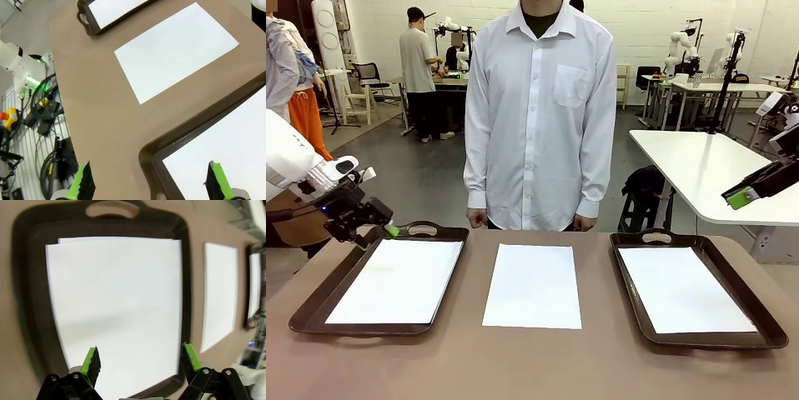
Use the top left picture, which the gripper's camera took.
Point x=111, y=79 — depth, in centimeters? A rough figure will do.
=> The camera is 59 centimeters from point x=111, y=79.
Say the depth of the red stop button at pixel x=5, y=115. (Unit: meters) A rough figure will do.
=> Roughly 0.86 meters.
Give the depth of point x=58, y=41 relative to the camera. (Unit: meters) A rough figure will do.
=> Maybe 0.79 meters.
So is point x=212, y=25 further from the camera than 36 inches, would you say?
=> no
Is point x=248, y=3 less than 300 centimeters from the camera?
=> yes
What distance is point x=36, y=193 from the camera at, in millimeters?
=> It's roughly 713 millimeters from the lens.
